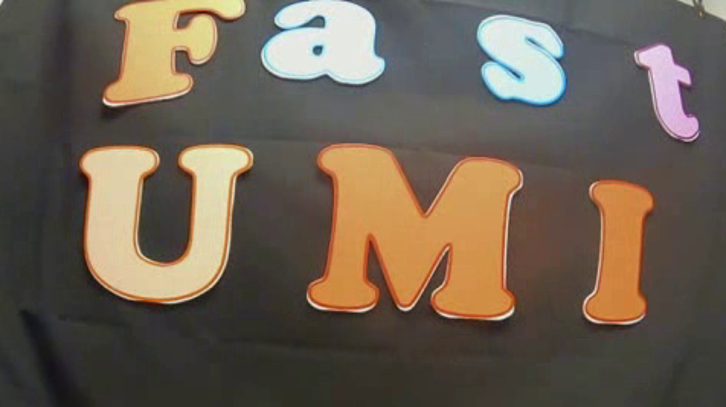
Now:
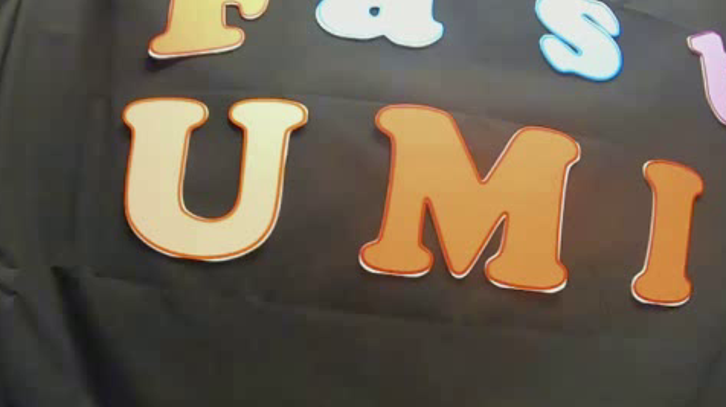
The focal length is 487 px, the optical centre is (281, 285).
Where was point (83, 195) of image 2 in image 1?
[46, 241]
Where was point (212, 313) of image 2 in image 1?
[170, 351]
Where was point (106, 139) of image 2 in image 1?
[65, 186]
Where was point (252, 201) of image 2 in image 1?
[203, 245]
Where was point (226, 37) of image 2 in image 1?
[175, 83]
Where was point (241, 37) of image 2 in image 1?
[190, 82]
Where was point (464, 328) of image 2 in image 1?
[413, 358]
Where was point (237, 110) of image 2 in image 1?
[186, 156]
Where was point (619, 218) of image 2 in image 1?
[567, 242]
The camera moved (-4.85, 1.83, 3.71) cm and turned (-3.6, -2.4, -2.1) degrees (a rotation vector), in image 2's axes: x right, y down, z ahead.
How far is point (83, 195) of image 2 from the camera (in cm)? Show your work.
Same point in image 1: (46, 241)
Lens distortion: too large to triangulate
Estimated depth ≈ 81.0 cm
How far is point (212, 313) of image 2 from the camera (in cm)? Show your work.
Same point in image 1: (170, 351)
Lens distortion: too large to triangulate
Estimated depth ≈ 80.5 cm
